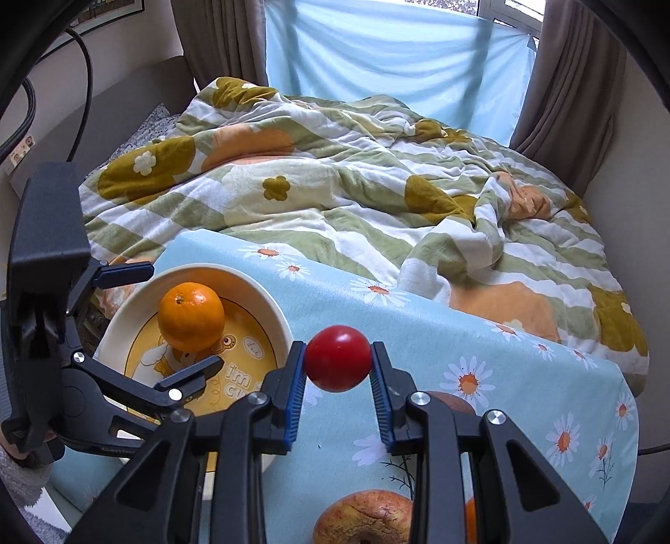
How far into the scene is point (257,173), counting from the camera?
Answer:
Approximately 557 millimetres.
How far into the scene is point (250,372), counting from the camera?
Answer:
Approximately 190 millimetres.
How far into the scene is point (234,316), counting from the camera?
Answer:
Approximately 215 millimetres.
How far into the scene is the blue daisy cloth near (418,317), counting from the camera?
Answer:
Approximately 226 millimetres.
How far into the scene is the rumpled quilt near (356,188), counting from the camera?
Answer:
Approximately 563 millimetres.
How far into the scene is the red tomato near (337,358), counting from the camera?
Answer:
Approximately 103 millimetres.
